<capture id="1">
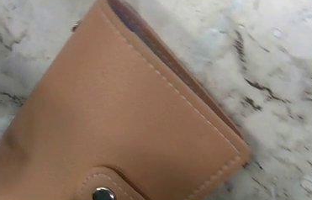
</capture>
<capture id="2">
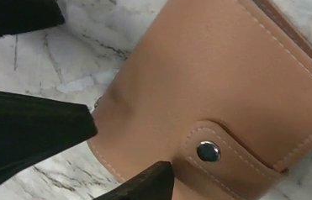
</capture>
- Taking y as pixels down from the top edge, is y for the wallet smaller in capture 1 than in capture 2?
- no
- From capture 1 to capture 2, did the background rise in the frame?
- yes
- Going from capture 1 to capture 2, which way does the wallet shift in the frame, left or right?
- right
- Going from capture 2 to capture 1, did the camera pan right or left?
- right
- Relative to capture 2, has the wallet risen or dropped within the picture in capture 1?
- dropped
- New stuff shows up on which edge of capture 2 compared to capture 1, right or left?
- left
